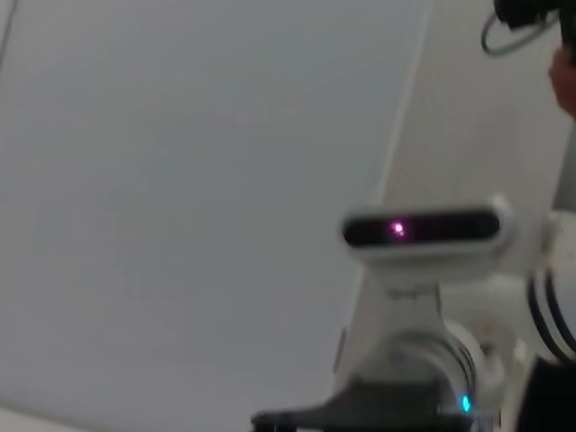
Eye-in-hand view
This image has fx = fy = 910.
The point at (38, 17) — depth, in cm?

91.2 centimetres.

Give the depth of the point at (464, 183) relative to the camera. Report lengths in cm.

199.1 centimetres.

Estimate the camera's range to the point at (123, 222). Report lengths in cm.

90.6 centimetres.

